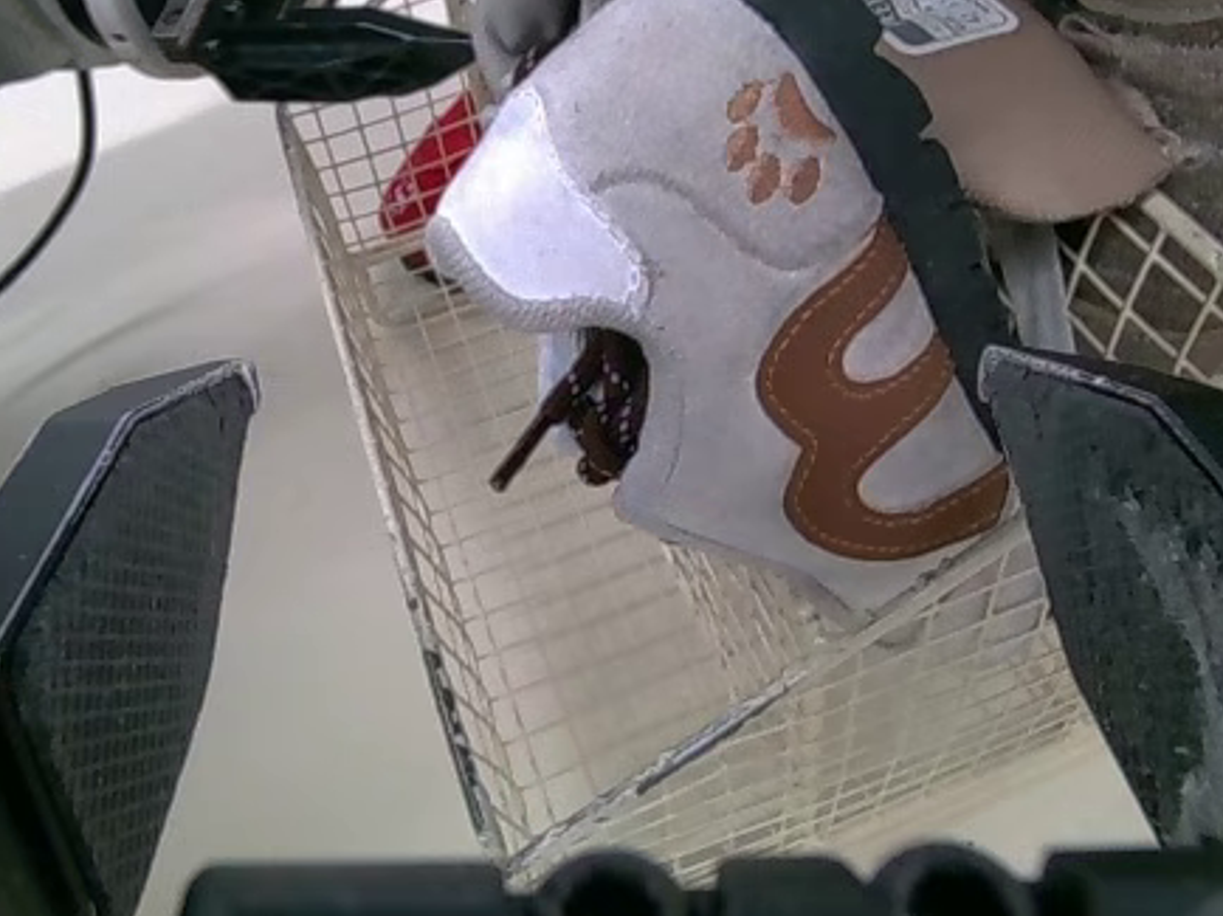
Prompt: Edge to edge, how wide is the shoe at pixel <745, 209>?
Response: 0.073 m

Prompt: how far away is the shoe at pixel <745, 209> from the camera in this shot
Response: 0.149 m

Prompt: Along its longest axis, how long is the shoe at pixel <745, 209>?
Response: 0.104 m

